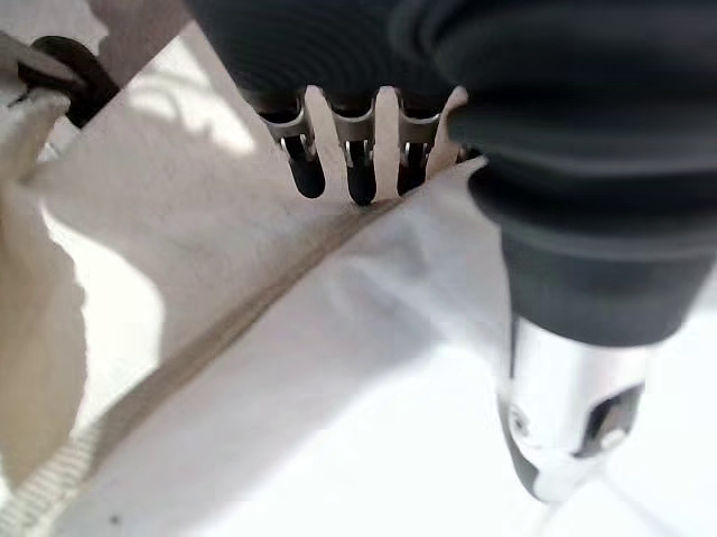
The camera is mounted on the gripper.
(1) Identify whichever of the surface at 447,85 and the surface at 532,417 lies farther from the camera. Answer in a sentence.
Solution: Depth comparison of the surface at 447,85 and the surface at 532,417: the farther is the surface at 532,417.
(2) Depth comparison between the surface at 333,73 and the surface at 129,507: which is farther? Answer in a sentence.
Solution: Comparing the surface at 129,507 and the surface at 333,73, the more distant object is the surface at 129,507.
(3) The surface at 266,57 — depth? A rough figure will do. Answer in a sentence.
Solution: The surface at 266,57 is at a depth of 7 cm.
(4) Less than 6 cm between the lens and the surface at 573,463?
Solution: Nope
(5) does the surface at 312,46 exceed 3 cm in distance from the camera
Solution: Yep
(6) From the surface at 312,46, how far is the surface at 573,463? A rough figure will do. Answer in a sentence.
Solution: As the crow flies, the surface at 312,46 to the surface at 573,463 is 12 cm.
